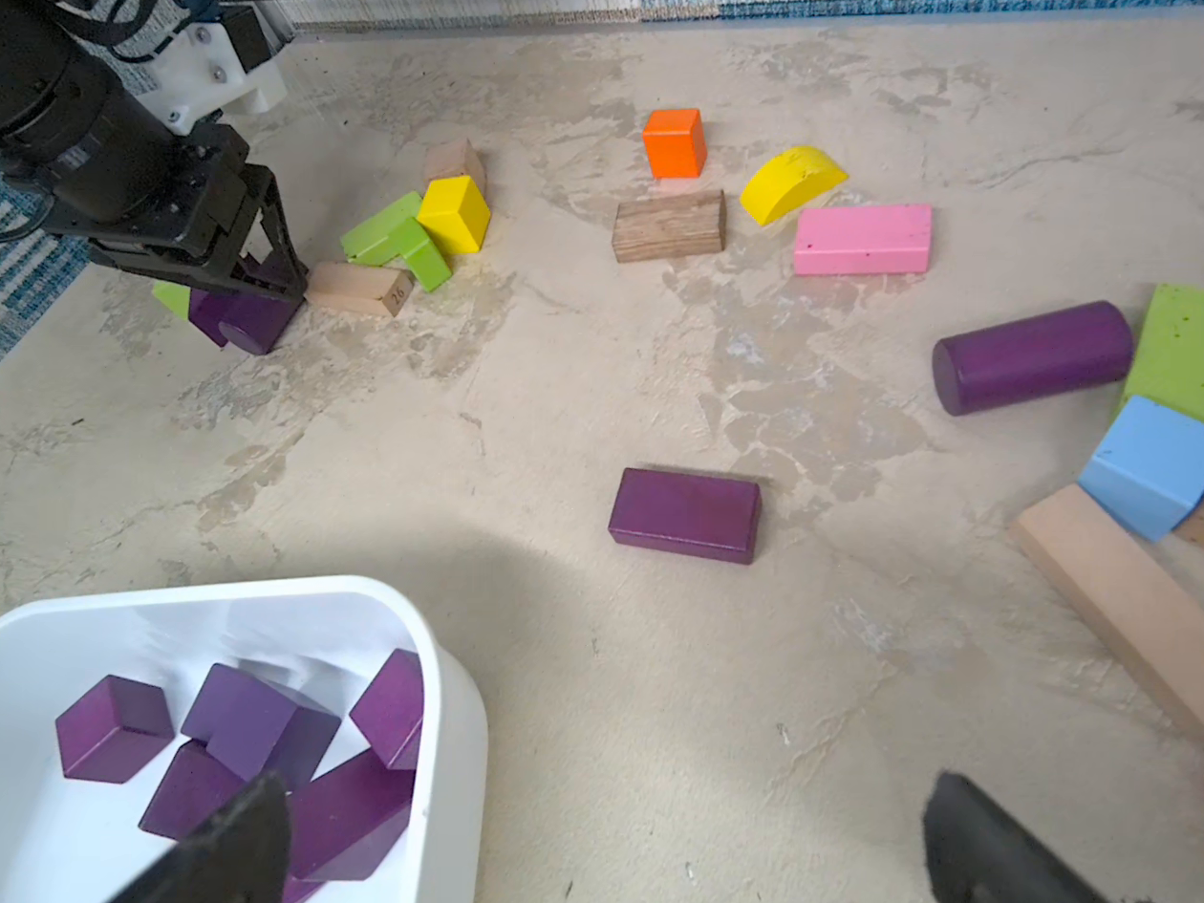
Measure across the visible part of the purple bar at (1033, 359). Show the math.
True size ~ 2.8 cm
Edges: (1024, 319), (1042, 395)
Size in pixels = sqrt((1042 - 1024)**2 + (395 - 319)**2) = 78 px
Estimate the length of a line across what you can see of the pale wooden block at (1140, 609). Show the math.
True size ~ 2.8 cm
Edges: (1106, 644), (1171, 579)
Size in pixels = sqrt((1171 - 1106)**2 + (644 - 579)**2) = 92 px
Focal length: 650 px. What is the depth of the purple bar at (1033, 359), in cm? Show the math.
Distance = focal length * true size / size in pixels = 650 * 2.8 / 78 = 23.3 cm
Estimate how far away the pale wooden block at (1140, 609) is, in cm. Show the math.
Distance = focal length * true size / size in pixels = 650 * 2.8 / 92 = 19.8 cm
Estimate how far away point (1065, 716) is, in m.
0.210
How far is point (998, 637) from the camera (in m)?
0.226
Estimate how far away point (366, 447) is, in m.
0.354
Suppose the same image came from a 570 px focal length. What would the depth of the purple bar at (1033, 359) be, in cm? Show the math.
Distance = focal length * true size / size in pixels = 570 * 2.8 / 78 = 20.5 cm
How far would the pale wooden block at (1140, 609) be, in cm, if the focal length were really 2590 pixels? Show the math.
Distance = focal length * true size / size in pixels = 2590 * 2.8 / 92 = 78.8 cm
